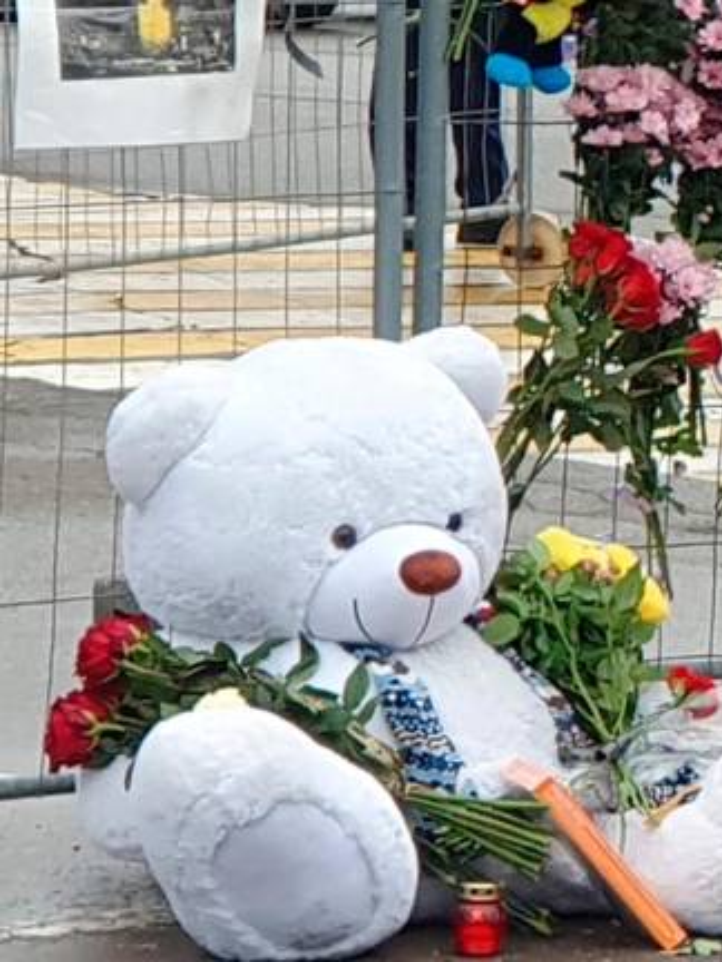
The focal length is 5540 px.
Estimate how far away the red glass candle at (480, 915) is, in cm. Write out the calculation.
Edge pixels: (480, 881), (480, 958)
Physical size ≈ 11.2 cm
Apparent size = 958 - 881 = 77 px
Distance = focal length · physical size / apparent size = 5540 · 11.2 / 77 = 805.8 cm
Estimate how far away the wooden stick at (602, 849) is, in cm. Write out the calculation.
Edge pixels: (517, 760), (685, 949)
Physical size ≈ 37.0 cm
Apparent size = √((685 - 517)² + (949 - 760)²) = 253 px
Distance = focal length · physical size / apparent size = 5540 · 37.0 / 253 = 810.2 cm
